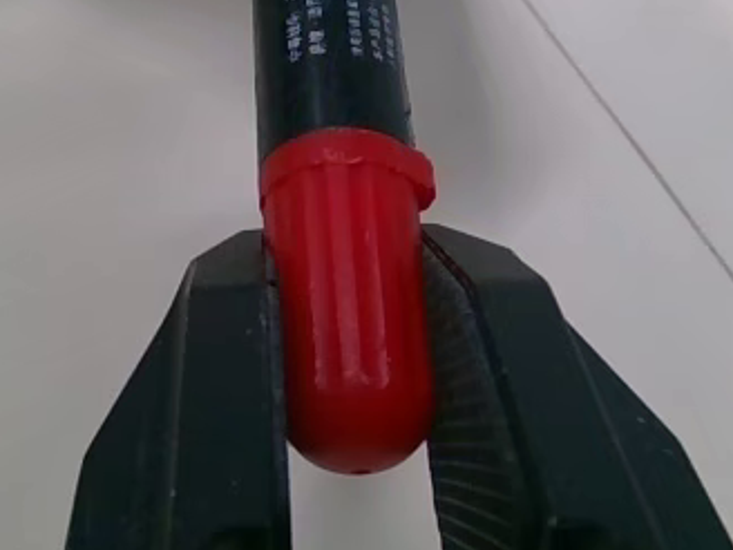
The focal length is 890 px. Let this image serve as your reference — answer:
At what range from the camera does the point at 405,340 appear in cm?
8.5

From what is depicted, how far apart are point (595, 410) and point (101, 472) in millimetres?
37

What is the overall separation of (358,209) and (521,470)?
3.4 centimetres

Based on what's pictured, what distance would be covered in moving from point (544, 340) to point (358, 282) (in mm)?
20

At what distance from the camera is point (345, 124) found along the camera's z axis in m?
0.10

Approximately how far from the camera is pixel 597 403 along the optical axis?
7.0cm

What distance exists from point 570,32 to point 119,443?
274 mm

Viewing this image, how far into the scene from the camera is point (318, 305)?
8.5cm

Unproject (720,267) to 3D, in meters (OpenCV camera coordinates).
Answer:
(0.110, -0.003, 0.295)

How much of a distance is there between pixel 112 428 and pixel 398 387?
27 mm

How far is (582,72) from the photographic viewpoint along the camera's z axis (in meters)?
0.30

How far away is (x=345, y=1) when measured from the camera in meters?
0.11

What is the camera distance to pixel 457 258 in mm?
87

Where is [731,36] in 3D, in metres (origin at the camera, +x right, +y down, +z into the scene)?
(0.140, -0.092, 0.354)

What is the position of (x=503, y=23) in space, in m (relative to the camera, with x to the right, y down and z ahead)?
(0.045, -0.083, 0.293)

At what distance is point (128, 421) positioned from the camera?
0.07 m

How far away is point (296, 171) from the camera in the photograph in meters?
0.09
